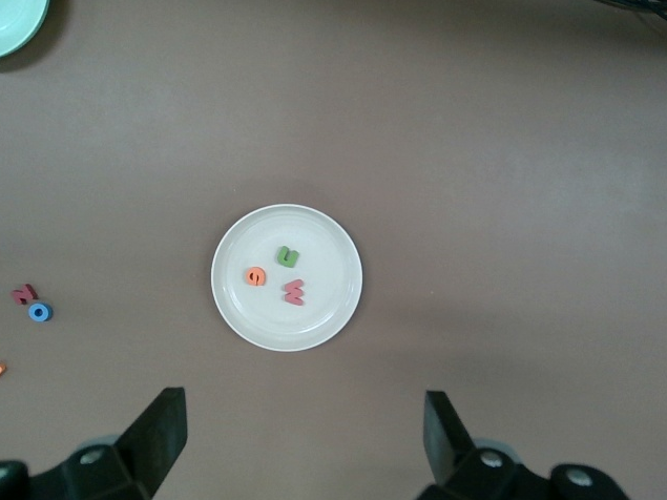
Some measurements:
What distance separates the spot at pixel (508, 350) from the spot at pixel (1, 121) in centimetres?
Answer:
75.3 cm
The spot at pixel (204, 372) from the spot at pixel (231, 66), distance in centimetres?
Answer:
41.7 cm
What is the direct line distance between the spot at pixel (602, 330) and the spot at pixel (285, 428) in centimetres?
Answer:
49.0 cm
Please report the distance between the lens and the spot at pixel (197, 254). Use centimetres.
Answer:
55.3 cm
